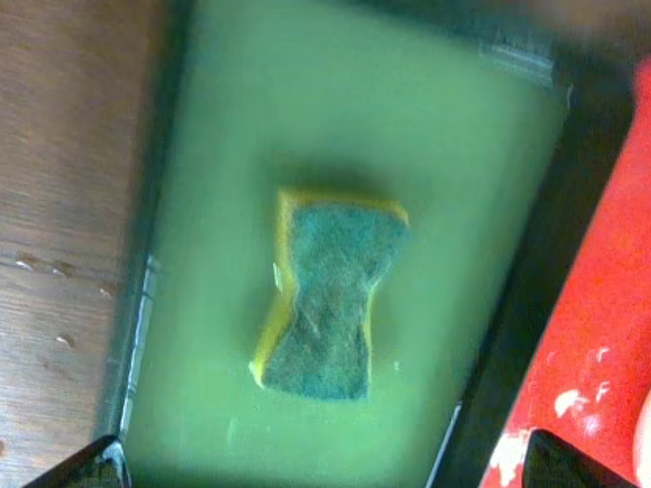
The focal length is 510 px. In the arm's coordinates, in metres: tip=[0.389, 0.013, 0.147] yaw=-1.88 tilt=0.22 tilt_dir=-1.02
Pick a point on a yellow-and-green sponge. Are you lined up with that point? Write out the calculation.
Yellow-and-green sponge: at (328, 297)
Where the gripper would land: (283, 270)
Gap right in the picture ≈ 0.019 m
Gap up in the picture ≈ -0.012 m
Picture right, in the arm's axes = (cos(yaw), sin(yaw)) = (cos(-1.88), sin(-1.88)) = (-0.304, -0.953)
Picture up, in the arm's axes = (-sin(yaw), cos(yaw)) = (0.953, -0.304)
Move = gap right · picture right + gap up · picture up = 0.019 · (-0.304, -0.953) + (-0.012) · (0.953, -0.304) = (-0.017, -0.014) m
Target = tip + move = (0.389, 0.013) + (-0.017, -0.014) = (0.372, -0.001) m
Distance to move = √((-0.017)² + (-0.014)²) = 0.022 m
Lined up (within 0.02 m)? 0.022 ≥ 0.02, so no
